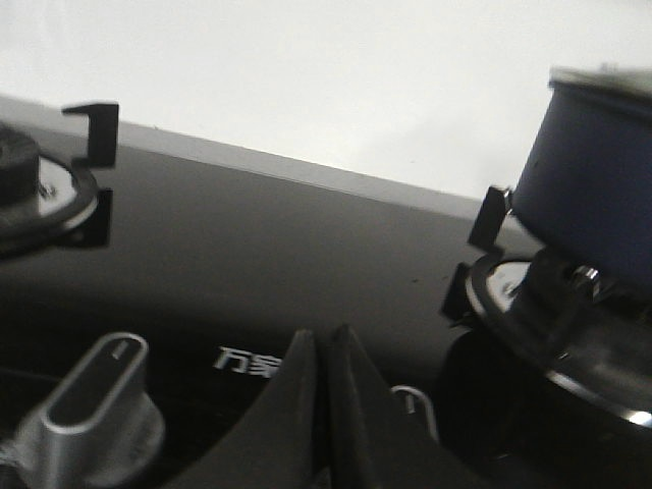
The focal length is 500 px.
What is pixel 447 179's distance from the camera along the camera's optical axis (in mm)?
582

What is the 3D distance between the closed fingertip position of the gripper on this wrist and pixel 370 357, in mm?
156

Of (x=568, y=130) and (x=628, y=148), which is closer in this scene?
(x=628, y=148)

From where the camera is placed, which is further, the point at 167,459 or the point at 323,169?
the point at 323,169

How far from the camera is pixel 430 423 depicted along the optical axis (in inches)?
6.55

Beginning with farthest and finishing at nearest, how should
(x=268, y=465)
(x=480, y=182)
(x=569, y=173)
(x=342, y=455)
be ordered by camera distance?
(x=480, y=182)
(x=569, y=173)
(x=342, y=455)
(x=268, y=465)

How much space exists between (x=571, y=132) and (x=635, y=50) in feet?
1.13

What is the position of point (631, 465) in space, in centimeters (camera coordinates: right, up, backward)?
(14.3, -11.3, -23.7)

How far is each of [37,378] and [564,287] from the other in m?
0.27

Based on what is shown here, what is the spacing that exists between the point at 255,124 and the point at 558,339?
15.17 inches

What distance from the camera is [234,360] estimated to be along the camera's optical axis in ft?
0.79

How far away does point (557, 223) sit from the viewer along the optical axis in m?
0.28

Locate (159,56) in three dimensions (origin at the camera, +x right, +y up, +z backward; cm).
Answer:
(-17.4, 17.5, -52.7)

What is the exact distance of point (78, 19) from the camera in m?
0.51

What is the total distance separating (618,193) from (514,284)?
12.1 centimetres

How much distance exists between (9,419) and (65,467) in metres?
0.07

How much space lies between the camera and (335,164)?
22.63 inches

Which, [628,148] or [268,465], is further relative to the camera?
[628,148]

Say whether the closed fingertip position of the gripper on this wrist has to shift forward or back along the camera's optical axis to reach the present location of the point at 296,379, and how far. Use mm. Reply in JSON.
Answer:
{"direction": "back", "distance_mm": 27}

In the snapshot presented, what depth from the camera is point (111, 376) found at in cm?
15.3

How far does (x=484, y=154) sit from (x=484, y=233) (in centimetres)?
20.1

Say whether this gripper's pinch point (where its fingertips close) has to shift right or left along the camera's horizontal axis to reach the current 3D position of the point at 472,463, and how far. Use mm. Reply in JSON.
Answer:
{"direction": "right", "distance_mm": 62}

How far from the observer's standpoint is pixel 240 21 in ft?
1.69

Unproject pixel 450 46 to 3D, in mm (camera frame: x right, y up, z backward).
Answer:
(129, 185, -524)

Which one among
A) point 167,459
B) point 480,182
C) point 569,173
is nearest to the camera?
point 167,459

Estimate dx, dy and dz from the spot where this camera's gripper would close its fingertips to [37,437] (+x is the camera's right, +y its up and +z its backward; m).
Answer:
(-0.079, -0.026, -0.023)

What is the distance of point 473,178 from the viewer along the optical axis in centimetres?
58.1
